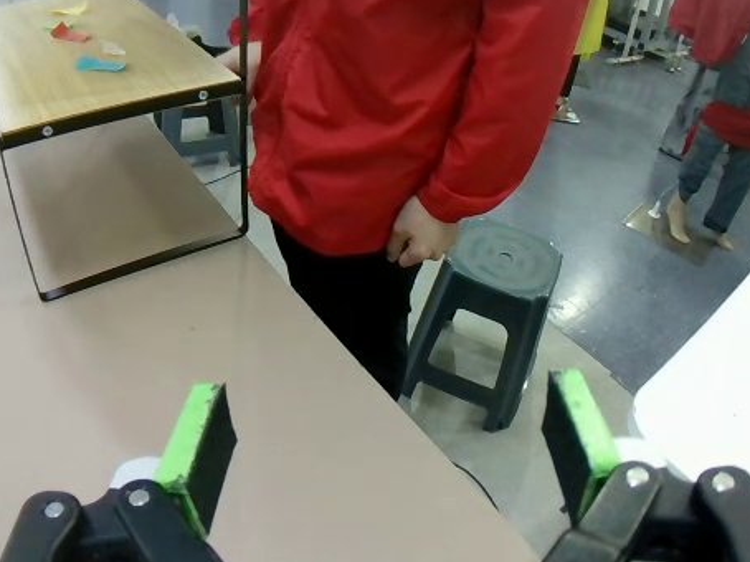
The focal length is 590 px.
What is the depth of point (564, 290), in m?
1.904
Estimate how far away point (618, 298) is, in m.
1.894
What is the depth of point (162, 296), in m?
0.492
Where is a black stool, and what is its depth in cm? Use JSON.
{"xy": [489, 304], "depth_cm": 126.4}
